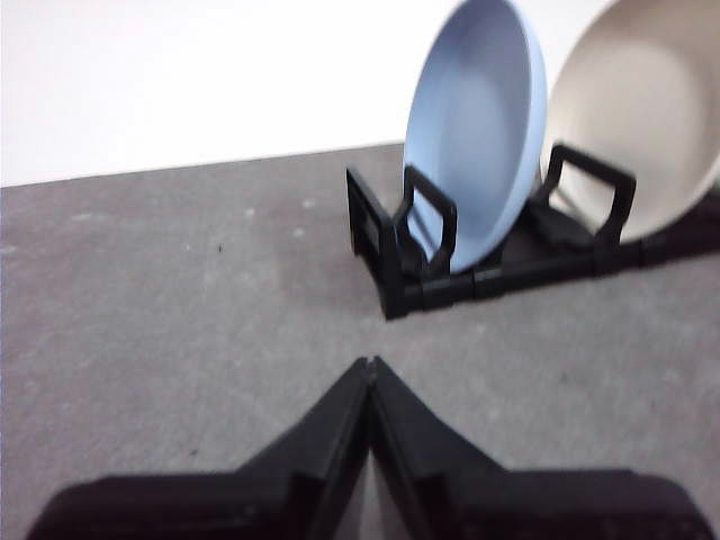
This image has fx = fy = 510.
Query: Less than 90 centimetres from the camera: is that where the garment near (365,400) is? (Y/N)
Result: The camera can't see the garment from here.
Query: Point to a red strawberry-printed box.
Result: There isn't a red strawberry-printed box in this view.
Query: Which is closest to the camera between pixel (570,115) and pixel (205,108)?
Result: Pretty sure it's pixel (570,115).
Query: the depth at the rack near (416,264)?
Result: Depth: 39.9 centimetres.
